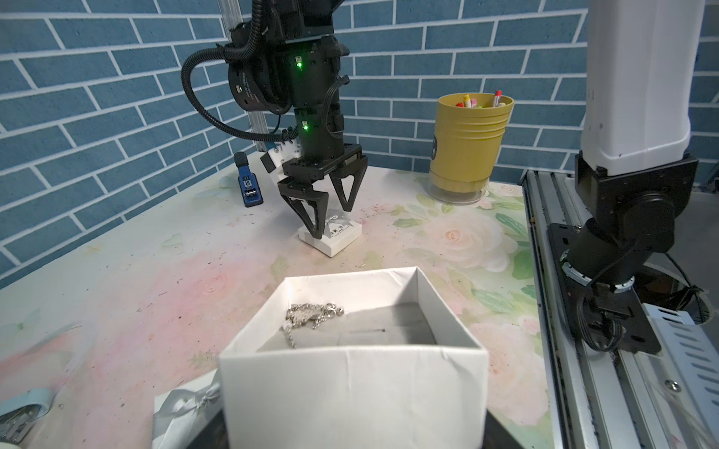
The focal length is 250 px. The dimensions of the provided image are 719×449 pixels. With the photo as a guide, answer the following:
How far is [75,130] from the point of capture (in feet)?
1.402

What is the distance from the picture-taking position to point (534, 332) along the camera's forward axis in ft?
0.903

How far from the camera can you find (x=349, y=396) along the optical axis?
0.202 feet

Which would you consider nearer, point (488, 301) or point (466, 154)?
point (488, 301)

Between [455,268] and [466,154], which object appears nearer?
[455,268]

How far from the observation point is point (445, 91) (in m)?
0.538

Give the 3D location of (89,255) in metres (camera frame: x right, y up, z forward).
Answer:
(-0.433, -0.021, 0.416)

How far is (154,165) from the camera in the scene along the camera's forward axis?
0.542 metres

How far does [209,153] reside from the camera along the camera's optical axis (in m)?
0.654

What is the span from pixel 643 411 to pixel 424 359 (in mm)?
301

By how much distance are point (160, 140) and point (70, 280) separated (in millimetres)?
308

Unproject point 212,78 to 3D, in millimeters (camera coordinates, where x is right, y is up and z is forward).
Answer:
(-342, 377, 622)

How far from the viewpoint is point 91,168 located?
45.4cm

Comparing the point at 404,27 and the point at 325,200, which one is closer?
the point at 325,200

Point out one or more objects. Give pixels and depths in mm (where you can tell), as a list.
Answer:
- necklace (307, 312)
- lid (340, 240): 381 mm
- box (349, 388): 61 mm

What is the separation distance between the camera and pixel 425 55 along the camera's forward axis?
0.518m

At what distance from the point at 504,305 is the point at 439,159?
259 mm

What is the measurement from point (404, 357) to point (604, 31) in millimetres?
295
